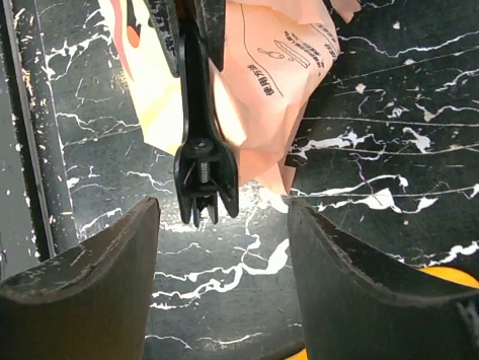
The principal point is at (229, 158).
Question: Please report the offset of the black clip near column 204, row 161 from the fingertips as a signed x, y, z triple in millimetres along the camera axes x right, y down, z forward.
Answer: (-8, -18, 4)

